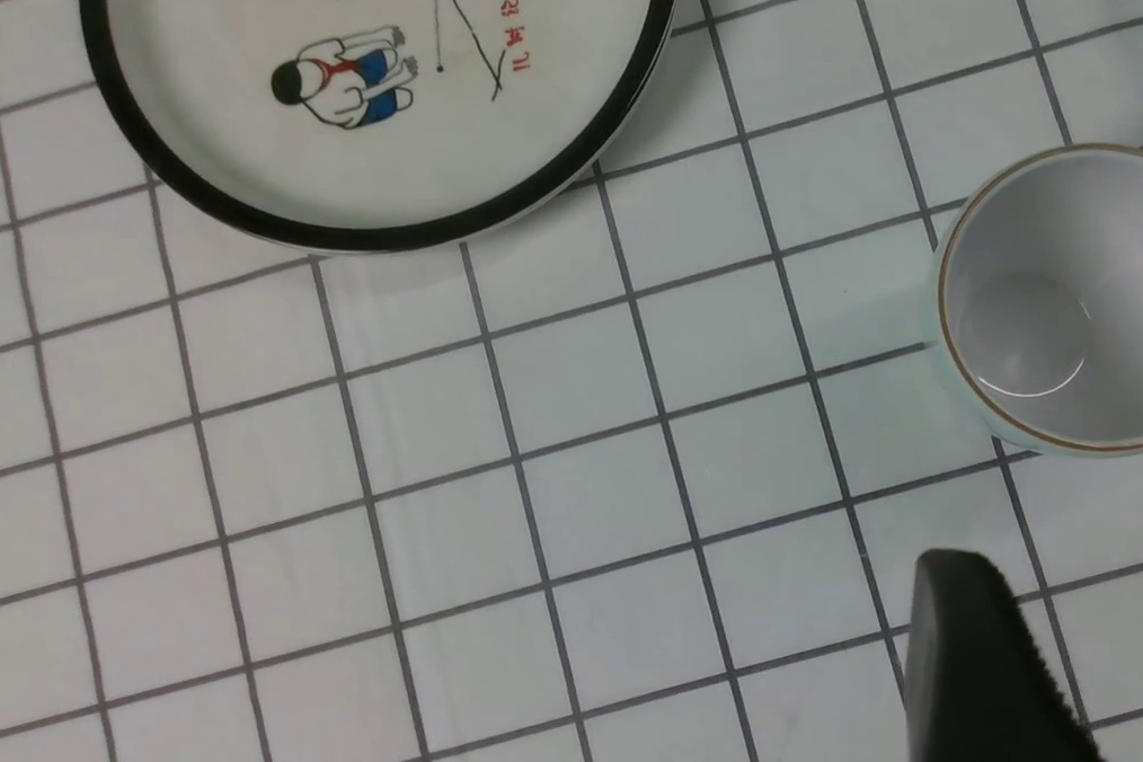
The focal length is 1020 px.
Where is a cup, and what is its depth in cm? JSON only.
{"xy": [1089, 315], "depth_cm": 30.7}
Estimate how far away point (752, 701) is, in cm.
29.9
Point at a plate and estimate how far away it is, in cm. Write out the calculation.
Position in the image: (368, 95)
Edge pixels: (106, 100), (636, 100)
Size in pixels = 636 − 106 = 530 px
Actual size ≈ 16.4 cm
Distance from the camera = focal length × actual size / size in pixels = 1020 × 16.4 / 530 = 31.6 cm
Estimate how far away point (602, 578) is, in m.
0.303
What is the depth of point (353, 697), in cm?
30.3
